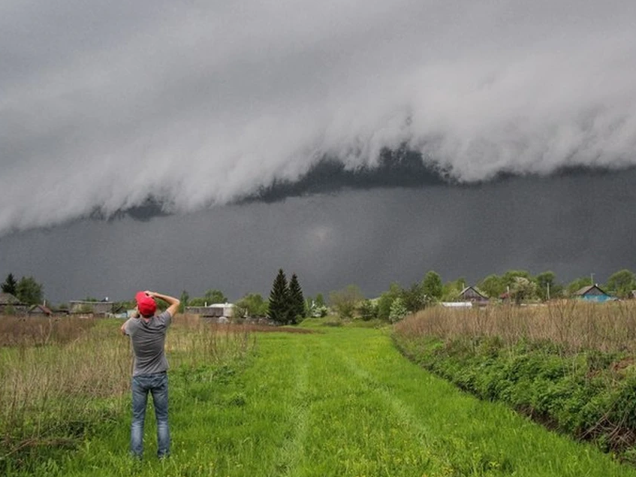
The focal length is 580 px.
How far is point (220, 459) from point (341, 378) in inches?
389

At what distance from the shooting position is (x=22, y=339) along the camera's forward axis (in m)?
14.5

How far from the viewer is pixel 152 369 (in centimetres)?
882

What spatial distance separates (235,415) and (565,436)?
6310 millimetres

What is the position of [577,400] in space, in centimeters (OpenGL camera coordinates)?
(461, -288, -1015)

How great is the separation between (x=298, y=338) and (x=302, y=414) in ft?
125

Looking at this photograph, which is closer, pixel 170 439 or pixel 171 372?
pixel 170 439

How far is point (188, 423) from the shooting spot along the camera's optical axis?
37.1 feet

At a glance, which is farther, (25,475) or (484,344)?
(484,344)

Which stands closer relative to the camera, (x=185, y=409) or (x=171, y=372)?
(x=185, y=409)

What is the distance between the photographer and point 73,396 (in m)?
11.5

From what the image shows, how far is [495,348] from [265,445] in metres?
10.7

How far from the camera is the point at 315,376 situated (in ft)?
63.1

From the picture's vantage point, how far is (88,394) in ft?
41.7

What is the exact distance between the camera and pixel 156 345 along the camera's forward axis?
8873 millimetres

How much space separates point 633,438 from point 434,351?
16.4 metres

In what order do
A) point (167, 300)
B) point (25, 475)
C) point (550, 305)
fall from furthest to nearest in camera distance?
point (550, 305) > point (167, 300) > point (25, 475)

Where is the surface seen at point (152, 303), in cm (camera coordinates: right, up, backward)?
(-251, -98, -883)

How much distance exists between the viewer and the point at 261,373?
65.7ft

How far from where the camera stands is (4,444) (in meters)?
8.48

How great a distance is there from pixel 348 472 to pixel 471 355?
42.6 feet

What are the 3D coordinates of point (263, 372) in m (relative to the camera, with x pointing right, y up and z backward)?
(-1.89, -4.72, -20.36)

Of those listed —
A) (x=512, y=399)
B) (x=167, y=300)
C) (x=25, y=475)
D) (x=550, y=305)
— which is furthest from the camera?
(x=550, y=305)
